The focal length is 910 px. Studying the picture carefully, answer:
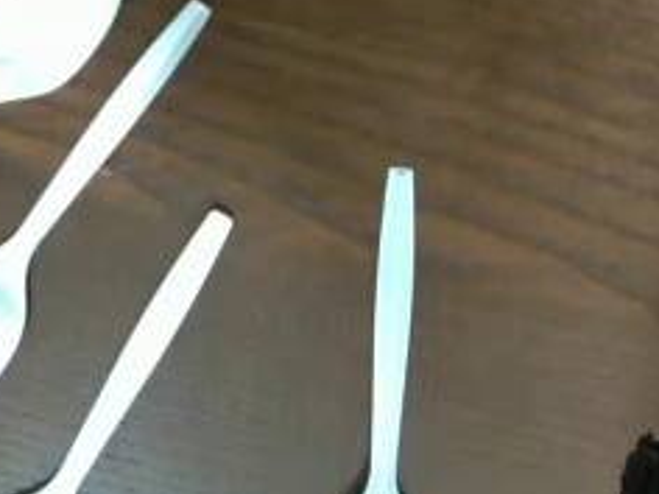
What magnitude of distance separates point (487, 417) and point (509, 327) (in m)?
0.03

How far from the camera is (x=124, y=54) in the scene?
29.3 centimetres

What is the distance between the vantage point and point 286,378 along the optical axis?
29.7 cm

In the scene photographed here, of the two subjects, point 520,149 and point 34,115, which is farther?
point 520,149

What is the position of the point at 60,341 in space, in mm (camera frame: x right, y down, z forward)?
(-88, 31, 288)

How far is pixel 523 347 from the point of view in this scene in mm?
307

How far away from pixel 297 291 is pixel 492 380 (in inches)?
2.69

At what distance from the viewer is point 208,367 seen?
0.964 ft

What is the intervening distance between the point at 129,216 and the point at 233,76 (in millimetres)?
58

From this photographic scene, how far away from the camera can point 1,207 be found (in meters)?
0.29

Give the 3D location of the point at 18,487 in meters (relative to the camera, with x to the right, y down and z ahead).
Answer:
(-0.100, 0.077, 0.285)

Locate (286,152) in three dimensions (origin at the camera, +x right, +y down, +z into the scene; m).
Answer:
(-0.015, -0.031, 0.299)

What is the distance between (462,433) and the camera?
304 millimetres

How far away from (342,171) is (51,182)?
0.313ft

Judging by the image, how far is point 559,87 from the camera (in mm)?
312

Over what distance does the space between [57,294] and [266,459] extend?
85mm

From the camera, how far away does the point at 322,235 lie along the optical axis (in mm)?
300

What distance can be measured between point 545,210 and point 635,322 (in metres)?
0.04

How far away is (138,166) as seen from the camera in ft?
0.96
